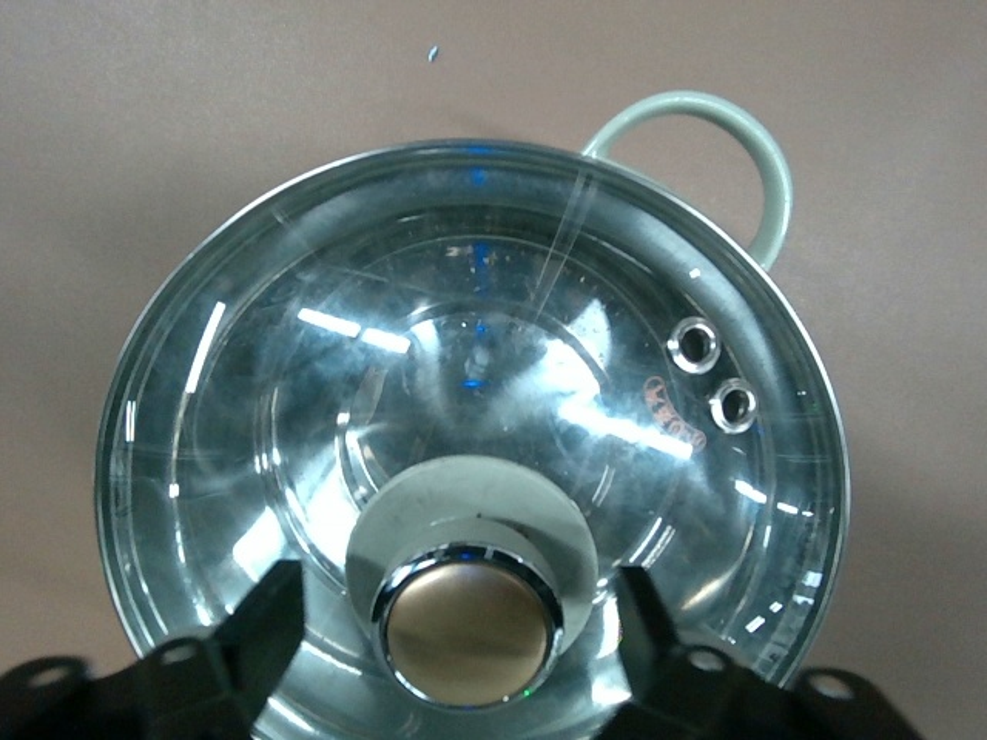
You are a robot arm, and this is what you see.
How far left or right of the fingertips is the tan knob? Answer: 0.4 cm to the right, more or less.
